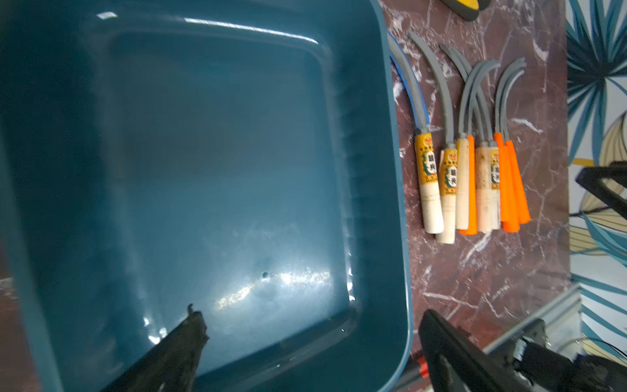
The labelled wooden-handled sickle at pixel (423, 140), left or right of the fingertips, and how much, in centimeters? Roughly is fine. right: 15
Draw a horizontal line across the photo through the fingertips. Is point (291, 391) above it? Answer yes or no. no
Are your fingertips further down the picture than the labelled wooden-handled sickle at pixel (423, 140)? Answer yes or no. yes
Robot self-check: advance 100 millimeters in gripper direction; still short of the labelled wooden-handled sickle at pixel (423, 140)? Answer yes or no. yes
